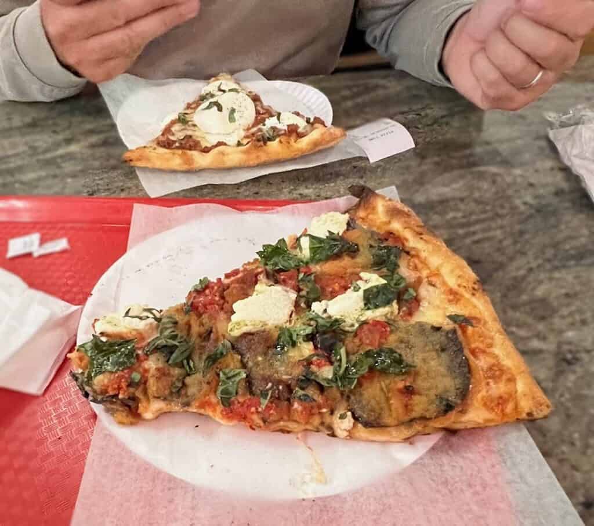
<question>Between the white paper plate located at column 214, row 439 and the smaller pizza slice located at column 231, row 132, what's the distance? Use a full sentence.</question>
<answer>The 3D distance between the white paper plate located at column 214, row 439 and the smaller pizza slice located at column 231, row 132 comes to 28cm.</answer>
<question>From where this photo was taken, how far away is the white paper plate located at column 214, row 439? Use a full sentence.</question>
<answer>The white paper plate located at column 214, row 439 lies at roughly 55cm from the camera.</answer>
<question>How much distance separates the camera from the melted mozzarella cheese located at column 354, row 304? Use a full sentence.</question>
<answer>Looking through the camera, the melted mozzarella cheese located at column 354, row 304 is about 58cm away.</answer>
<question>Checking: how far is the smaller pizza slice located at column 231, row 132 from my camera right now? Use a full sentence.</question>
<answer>Along the camera's viewing axis, the smaller pizza slice located at column 231, row 132 is 75cm out.</answer>
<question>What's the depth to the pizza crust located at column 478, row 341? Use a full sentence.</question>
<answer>In camera coordinates, the pizza crust located at column 478, row 341 has a depth of 57cm.</answer>
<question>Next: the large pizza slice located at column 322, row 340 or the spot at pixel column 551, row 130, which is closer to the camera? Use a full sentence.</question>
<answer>Of the spot at pixel column 551, row 130 and the large pizza slice located at column 322, row 340, the one nearer the lens is the large pizza slice located at column 322, row 340.</answer>
